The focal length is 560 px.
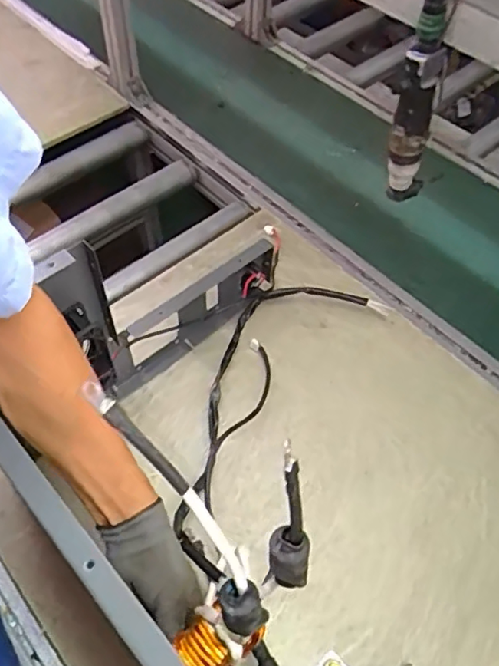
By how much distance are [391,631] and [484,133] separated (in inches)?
38.30

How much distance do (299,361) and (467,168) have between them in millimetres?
571

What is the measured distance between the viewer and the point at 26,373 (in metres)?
0.43

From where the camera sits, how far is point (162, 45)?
4.119ft

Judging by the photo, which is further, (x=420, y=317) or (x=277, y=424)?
(x=420, y=317)

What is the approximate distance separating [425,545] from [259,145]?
0.79m

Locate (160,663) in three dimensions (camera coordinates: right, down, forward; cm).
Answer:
(-5.3, 19.7, 32.8)

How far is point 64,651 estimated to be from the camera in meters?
0.57

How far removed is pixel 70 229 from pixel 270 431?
1.827ft

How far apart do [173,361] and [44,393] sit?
329 mm

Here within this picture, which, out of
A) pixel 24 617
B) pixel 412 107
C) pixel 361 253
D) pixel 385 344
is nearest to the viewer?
pixel 24 617

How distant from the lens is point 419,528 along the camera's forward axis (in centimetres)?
66.1

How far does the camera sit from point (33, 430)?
449mm

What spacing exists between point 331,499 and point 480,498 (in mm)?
174

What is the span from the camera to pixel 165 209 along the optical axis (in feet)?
4.31

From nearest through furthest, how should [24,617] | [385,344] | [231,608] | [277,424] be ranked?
[231,608], [24,617], [277,424], [385,344]

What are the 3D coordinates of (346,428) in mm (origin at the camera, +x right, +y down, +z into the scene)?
(125, 124, 732)

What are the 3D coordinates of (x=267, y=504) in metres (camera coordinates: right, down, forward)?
(0.021, 0.203, 0.664)

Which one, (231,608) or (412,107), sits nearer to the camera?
(231,608)

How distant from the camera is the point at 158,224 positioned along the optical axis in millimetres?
1335

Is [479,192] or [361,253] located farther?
[479,192]

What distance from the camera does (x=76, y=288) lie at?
0.57 metres

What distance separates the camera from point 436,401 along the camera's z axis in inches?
29.64
